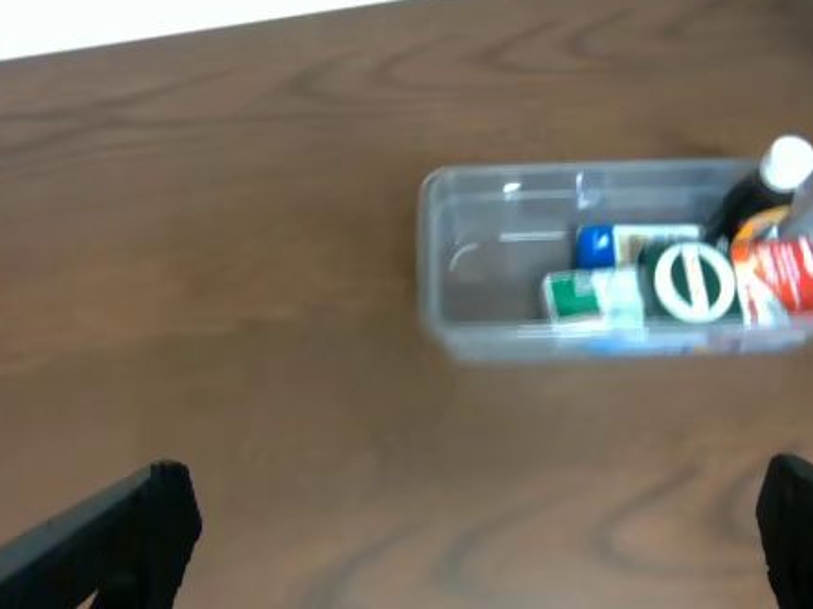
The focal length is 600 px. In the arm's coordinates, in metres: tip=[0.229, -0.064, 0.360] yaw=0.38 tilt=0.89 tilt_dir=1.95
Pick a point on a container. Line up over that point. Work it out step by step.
Container: at (501, 213)
Spot straight below the gripper: (459, 539)
Gap right in the image ≈ 0.033 m
Gap up in the image ≈ 0.252 m
Image right, in the arm's axes = (cos(yaw), sin(yaw)) = (cos(0.38), sin(0.38)) = (0.929, 0.371)
Image up, in the arm's axes = (-sin(yaw), cos(yaw)) = (-0.371, 0.929)
Move = gap right · image right + gap up · image up = 0.033 · (0.929, 0.371) + 0.252 · (-0.371, 0.929) = (-0.063, 0.246) m
Goal = tip + move = (0.229, -0.064) + (-0.063, 0.246) = (0.166, 0.182) m
Length of the move = √((-0.063)² + 0.246²) = 0.254 m
Already lined up (within 0.02 m)? 0.254 ≥ 0.02, so no
